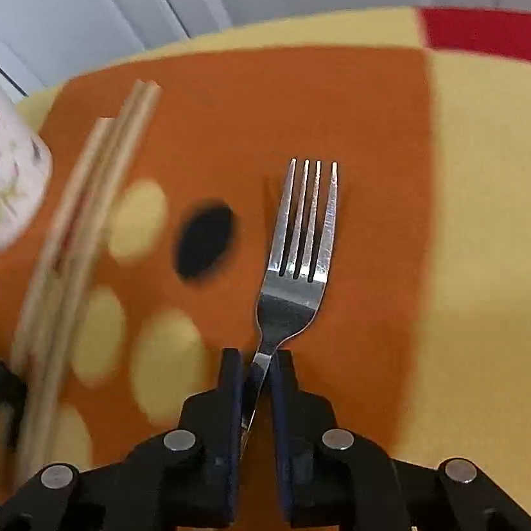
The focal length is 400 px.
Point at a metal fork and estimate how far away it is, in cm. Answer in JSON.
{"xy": [291, 289], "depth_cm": 13.8}
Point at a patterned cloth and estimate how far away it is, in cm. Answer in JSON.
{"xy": [530, 306], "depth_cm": 10.6}
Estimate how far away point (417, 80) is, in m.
0.156
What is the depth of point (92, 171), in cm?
20.2
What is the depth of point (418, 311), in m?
0.121
